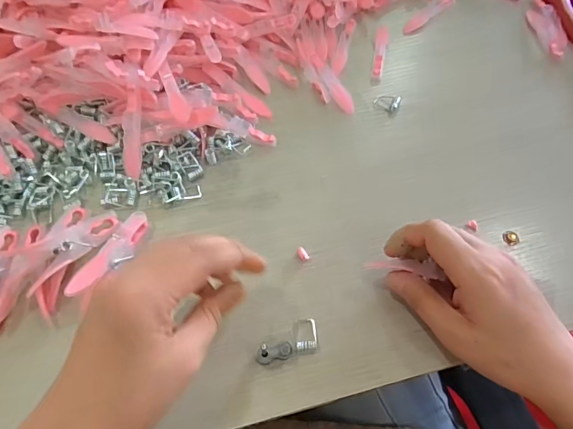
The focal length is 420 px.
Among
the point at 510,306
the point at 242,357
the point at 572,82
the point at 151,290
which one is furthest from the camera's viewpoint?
the point at 572,82

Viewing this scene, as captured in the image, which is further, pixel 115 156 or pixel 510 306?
pixel 115 156

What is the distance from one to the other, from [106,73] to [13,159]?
104 millimetres

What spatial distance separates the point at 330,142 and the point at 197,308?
197 mm

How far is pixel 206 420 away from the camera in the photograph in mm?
270

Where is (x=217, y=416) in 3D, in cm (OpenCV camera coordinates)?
(-4.4, 12.8, 27.1)

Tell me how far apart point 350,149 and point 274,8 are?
7.28 inches

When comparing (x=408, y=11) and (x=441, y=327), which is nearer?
(x=441, y=327)

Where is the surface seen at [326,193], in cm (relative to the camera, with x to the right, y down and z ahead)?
(3.3, -1.8, 34.9)

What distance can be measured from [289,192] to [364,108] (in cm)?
11.2

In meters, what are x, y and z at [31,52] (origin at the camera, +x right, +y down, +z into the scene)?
(-0.223, -0.143, 0.381)

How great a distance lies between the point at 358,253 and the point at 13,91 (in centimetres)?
31.3

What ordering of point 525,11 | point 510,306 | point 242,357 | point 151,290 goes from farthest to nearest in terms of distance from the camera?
point 525,11 → point 242,357 → point 510,306 → point 151,290

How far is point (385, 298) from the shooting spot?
29.8 centimetres

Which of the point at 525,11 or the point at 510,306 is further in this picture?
the point at 525,11

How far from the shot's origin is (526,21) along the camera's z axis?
44.4 centimetres

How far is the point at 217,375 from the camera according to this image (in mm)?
283

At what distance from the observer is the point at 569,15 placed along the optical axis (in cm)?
42.2

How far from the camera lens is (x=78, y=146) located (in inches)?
14.39

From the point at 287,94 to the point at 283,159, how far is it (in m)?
0.07

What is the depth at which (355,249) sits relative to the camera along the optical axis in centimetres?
31.8

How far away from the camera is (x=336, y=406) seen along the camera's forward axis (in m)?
0.37

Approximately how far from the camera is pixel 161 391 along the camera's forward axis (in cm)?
21.7
